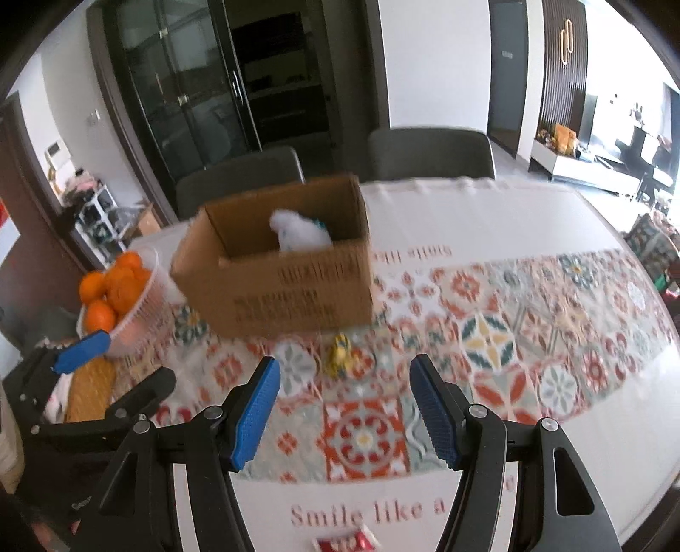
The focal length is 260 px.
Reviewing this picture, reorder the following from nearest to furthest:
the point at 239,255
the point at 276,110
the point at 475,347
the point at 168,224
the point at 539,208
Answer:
the point at 475,347 → the point at 239,255 → the point at 539,208 → the point at 168,224 → the point at 276,110

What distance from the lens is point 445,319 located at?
1.145 feet

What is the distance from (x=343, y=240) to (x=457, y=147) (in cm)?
47.0

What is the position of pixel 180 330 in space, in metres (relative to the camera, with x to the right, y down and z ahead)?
(-0.287, 0.068, 0.392)

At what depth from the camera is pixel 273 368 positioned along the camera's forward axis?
0.108m

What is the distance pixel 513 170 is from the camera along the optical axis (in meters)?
2.044

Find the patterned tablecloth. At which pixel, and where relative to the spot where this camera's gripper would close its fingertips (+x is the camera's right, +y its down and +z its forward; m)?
(489, 340), offset (0.200, 0.030, 0.189)

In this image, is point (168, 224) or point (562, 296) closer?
point (562, 296)

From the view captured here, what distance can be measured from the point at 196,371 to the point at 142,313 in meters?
0.155

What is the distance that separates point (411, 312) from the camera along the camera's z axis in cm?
36.4

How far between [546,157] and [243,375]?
2.768m

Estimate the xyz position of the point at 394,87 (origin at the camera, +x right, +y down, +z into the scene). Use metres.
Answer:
(0.251, -1.016, 0.989)

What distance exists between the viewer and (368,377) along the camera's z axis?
31.3 centimetres

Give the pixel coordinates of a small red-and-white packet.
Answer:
[344,542]

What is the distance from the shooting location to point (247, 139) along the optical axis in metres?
1.246

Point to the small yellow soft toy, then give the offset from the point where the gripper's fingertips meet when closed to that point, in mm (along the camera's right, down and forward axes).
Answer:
[340, 355], offset (-5, 40, 185)

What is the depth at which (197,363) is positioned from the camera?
350 millimetres

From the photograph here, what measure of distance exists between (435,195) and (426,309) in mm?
315

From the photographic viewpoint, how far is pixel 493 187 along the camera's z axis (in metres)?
0.551

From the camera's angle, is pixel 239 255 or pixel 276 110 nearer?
pixel 239 255
